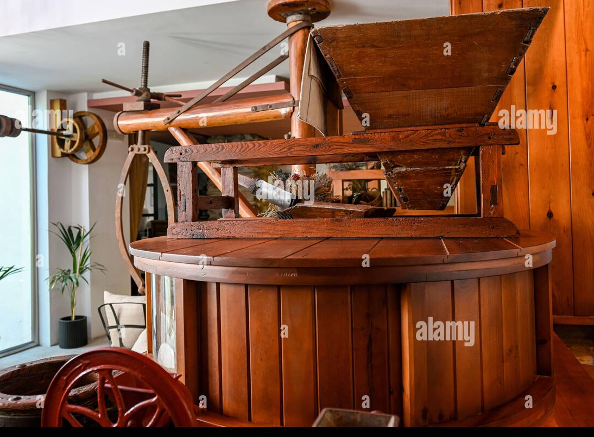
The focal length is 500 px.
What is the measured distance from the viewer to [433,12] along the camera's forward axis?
3.96m

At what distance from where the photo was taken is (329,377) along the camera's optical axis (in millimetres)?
1420

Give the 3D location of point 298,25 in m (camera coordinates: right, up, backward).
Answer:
(0.01, 1.38, -3.60)

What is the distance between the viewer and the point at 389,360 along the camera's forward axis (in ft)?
4.64

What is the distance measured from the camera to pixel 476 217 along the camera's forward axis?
5.87 ft

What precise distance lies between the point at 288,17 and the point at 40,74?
133 inches

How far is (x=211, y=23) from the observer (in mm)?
4012

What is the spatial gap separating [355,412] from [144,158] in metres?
7.30

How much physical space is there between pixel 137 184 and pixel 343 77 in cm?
630

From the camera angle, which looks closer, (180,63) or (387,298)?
(387,298)

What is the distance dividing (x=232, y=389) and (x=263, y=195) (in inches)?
43.3

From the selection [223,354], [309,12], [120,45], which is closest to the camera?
[223,354]

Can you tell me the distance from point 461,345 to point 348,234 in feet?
1.93

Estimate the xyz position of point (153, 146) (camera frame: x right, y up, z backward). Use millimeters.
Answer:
(-2736, 1374, -9517)

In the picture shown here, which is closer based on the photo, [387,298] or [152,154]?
[387,298]

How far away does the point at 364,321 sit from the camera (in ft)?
4.61

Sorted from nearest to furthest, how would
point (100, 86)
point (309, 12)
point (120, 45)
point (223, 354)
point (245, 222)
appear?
point (223, 354) → point (245, 222) → point (309, 12) → point (120, 45) → point (100, 86)

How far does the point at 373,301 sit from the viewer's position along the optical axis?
1.40 m

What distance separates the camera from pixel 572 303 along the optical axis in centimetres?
267

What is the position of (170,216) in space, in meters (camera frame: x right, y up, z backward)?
(-0.91, 0.01, -3.62)

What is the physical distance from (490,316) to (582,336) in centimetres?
152

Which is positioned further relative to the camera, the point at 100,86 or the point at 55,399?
the point at 100,86

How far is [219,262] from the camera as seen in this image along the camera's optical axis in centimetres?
145
